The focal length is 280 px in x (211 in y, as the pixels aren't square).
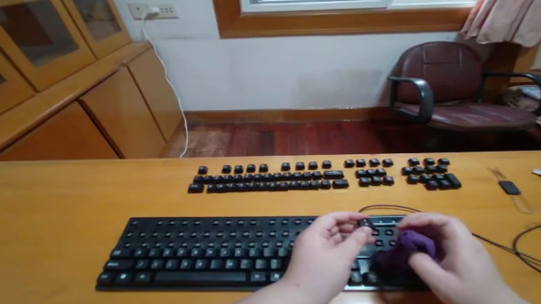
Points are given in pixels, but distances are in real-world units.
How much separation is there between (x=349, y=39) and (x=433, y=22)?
1.422ft

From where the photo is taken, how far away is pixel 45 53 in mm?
1495

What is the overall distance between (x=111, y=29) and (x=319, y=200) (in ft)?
5.206

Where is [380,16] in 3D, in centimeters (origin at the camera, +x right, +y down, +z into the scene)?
(57.5, -93.8, 142.5)

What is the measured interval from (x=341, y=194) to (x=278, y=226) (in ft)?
0.461

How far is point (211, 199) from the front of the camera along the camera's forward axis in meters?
0.475

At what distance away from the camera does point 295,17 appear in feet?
4.749

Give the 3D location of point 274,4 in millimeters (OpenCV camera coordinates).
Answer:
(18, -977, 1361)

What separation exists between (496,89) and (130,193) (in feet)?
5.993

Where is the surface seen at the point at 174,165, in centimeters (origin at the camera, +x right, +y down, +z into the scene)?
(-19.1, 3.7, 55.1)

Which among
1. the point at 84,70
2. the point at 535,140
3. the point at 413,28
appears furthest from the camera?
the point at 413,28

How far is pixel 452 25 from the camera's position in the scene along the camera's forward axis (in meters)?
1.463

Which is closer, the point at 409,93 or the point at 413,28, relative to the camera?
the point at 409,93

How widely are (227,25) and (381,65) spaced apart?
0.944 metres

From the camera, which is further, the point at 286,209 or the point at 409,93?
the point at 409,93

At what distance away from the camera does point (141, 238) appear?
408 millimetres

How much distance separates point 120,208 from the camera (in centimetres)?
45.6

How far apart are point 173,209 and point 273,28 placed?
4.808ft

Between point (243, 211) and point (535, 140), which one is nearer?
point (243, 211)

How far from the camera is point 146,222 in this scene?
0.434 m

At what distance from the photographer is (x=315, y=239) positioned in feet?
1.010

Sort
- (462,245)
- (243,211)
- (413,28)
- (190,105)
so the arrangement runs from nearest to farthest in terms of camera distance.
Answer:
1. (462,245)
2. (243,211)
3. (413,28)
4. (190,105)

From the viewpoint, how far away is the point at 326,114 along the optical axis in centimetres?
193.7
